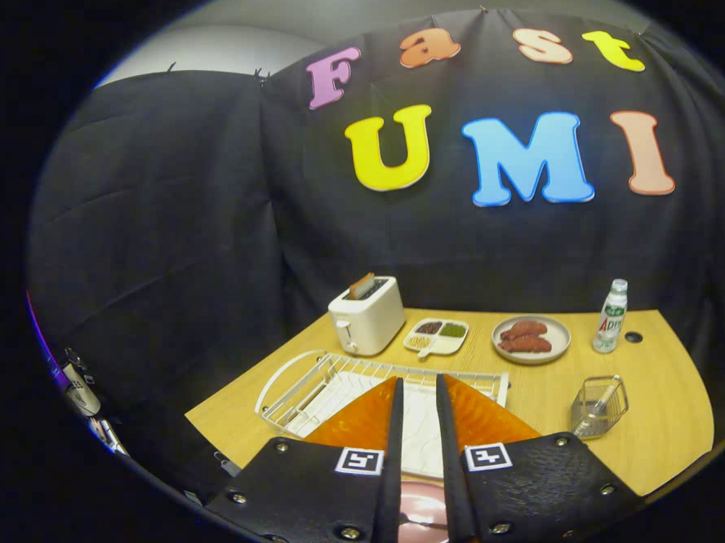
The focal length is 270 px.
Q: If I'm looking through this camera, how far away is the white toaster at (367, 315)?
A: 62.3 cm
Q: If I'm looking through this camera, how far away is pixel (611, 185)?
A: 45.1 cm
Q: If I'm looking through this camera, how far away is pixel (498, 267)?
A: 71.9 cm
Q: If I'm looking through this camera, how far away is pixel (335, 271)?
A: 105.2 cm
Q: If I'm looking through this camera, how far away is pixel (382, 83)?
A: 70.5 cm
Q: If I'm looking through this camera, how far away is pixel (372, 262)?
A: 94.5 cm
